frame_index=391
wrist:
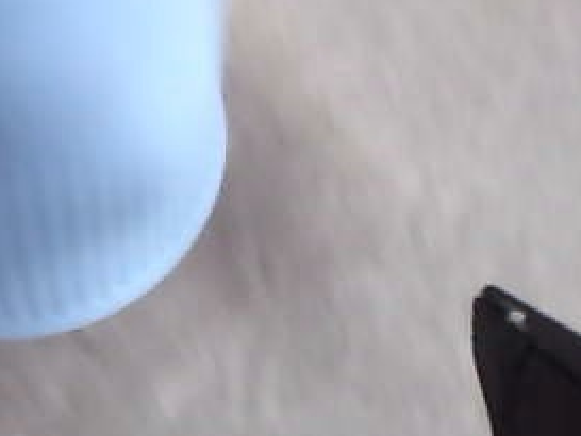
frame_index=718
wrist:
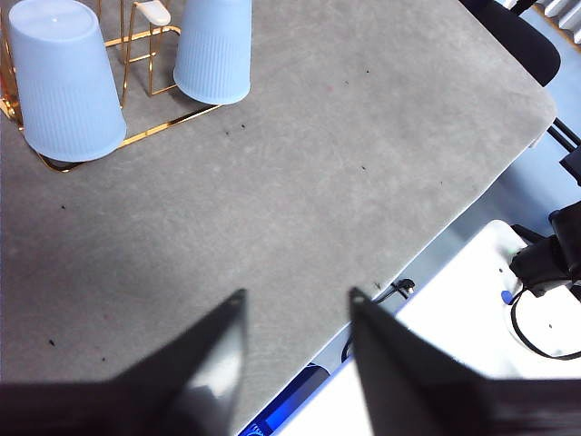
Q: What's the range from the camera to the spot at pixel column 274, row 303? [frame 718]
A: 0.412m
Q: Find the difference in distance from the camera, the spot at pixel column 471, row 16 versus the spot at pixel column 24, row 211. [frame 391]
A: 0.116m
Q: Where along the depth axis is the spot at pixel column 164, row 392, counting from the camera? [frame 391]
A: 0.230m
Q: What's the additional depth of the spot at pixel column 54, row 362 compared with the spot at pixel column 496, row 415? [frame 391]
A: 0.096m
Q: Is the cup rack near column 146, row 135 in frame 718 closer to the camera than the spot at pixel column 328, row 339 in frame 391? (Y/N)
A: N
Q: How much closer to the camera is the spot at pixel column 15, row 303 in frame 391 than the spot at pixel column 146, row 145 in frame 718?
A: 0.263m
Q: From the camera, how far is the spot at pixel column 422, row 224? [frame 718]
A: 0.531m
